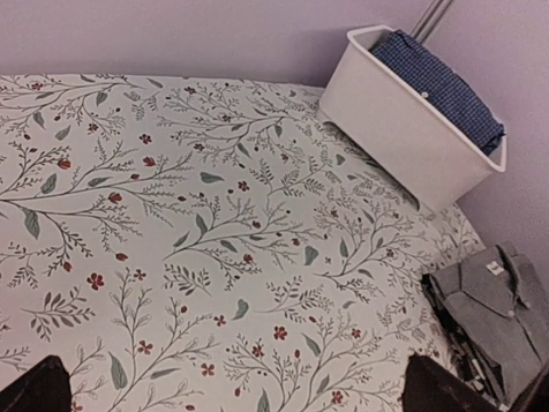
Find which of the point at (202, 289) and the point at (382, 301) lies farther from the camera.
point at (382, 301)
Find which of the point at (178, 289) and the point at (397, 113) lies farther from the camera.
point at (397, 113)
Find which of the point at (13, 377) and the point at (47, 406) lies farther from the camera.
point at (13, 377)
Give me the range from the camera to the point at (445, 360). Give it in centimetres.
49
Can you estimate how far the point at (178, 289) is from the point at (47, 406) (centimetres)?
31
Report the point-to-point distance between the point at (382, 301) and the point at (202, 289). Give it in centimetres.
25
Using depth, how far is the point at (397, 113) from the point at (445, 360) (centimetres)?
38
